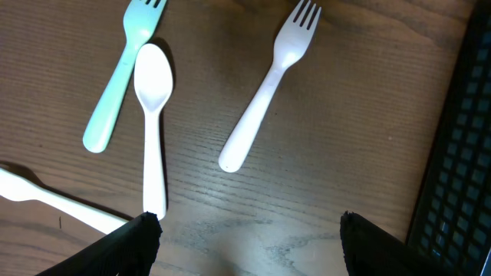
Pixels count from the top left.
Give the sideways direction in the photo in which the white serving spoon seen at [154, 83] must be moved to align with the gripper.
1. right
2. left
1
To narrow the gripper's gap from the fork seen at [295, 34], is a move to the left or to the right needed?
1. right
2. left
1
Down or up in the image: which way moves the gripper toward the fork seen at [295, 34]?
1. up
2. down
1
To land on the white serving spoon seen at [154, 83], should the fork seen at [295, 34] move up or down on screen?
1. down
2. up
1
